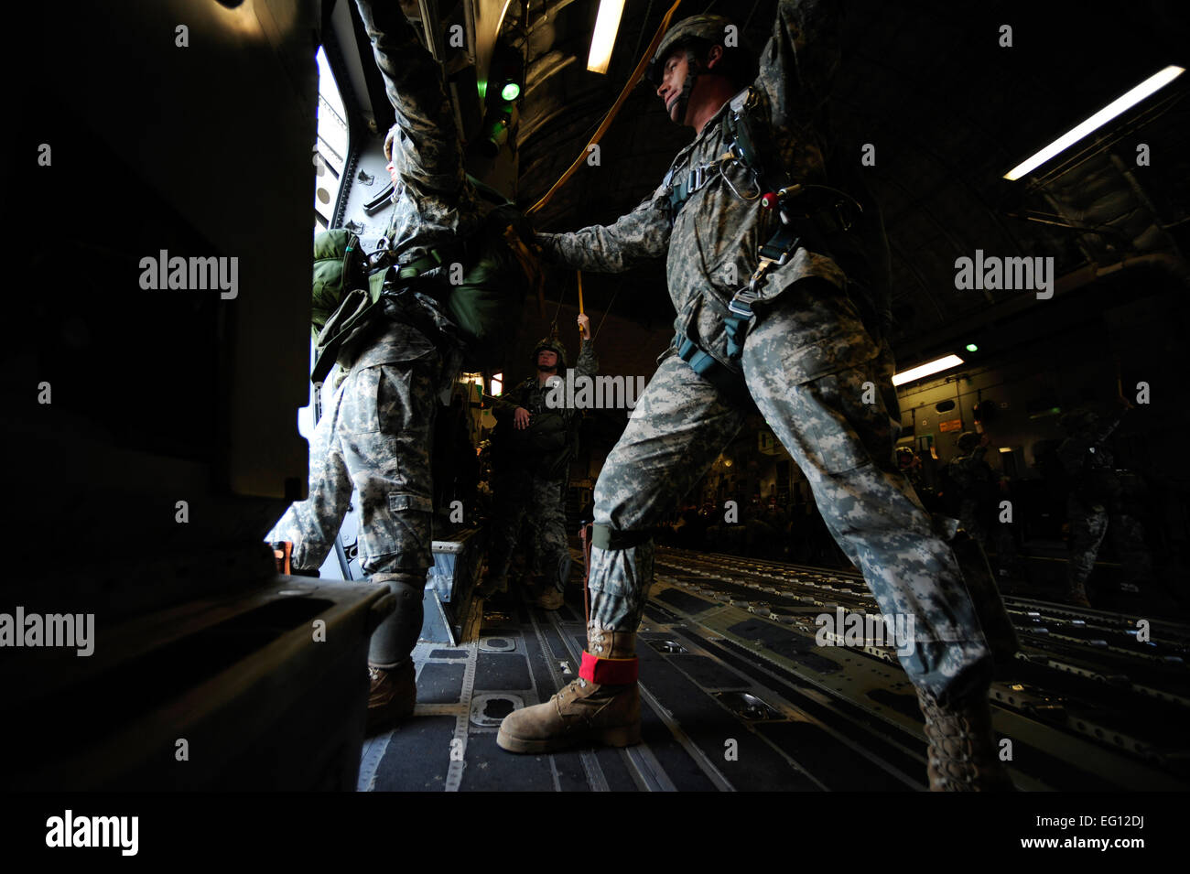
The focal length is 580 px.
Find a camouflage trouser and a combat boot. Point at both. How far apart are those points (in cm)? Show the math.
Camouflage trouser: pixel (828, 463), depth ≈ 104.3 cm
Combat boot: pixel (584, 702), depth ≈ 118.9 cm
Gap across the image ≈ 66.6 cm
Depth gap = 118.9 - 104.3 = 14.6 cm
Distance = √(gap across the image² + depth gap²) = √(66.6² + 14.6²) = 68.2 cm
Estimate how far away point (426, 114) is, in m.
1.23
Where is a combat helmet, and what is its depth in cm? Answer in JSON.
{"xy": [686, 39], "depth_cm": 148.8}
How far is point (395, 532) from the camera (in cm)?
130.9
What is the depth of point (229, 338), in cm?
71.3
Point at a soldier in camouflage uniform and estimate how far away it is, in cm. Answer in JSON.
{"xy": [535, 469], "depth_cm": 323.5}
